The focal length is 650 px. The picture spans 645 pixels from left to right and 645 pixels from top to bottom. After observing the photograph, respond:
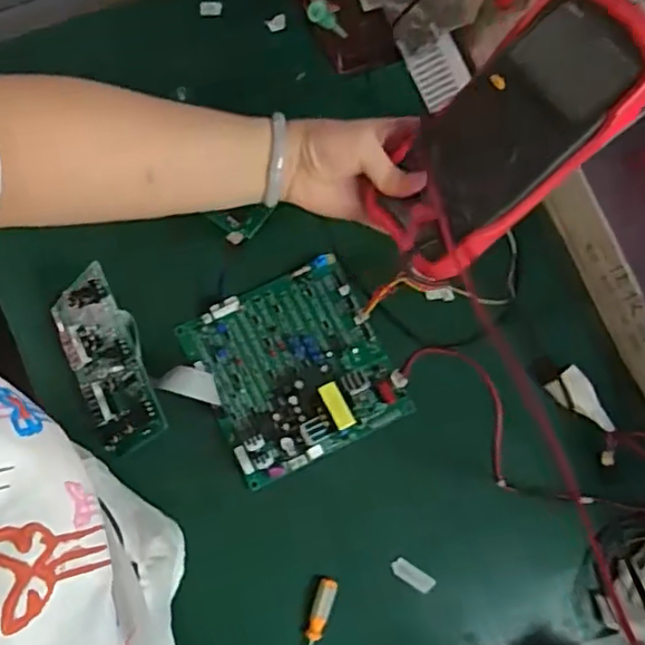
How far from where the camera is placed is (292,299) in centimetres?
65.4

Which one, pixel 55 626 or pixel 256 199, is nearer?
pixel 55 626

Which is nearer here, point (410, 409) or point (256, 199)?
point (256, 199)

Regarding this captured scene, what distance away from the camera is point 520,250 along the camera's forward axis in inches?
26.42

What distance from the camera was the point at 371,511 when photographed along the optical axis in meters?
0.61

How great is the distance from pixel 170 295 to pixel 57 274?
11.5cm

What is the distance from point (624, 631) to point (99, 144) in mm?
593

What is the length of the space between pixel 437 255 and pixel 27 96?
0.935ft

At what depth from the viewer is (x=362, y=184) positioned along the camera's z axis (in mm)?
491

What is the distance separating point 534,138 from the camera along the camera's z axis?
44.2cm

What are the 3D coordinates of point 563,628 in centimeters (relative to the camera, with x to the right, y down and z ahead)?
(22.1, 28.3, 59.8)

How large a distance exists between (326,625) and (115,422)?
0.27m

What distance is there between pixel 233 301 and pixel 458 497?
289 mm

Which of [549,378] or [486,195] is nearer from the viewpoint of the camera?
[486,195]

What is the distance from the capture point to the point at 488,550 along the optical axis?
61.8 cm

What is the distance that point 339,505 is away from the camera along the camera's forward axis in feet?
2.02

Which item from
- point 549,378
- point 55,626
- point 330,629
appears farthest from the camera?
point 549,378

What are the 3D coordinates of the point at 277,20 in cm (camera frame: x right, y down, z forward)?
(-5.0, -32.3, 72.3)

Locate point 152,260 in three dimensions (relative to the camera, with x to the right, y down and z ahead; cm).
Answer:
(-17.6, -6.4, 66.2)

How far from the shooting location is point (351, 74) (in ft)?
2.36

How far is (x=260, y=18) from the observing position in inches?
28.50

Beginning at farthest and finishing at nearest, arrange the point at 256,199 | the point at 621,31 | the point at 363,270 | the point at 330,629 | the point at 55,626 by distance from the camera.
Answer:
the point at 363,270
the point at 330,629
the point at 256,199
the point at 621,31
the point at 55,626

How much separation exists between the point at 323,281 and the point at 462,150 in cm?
23.1
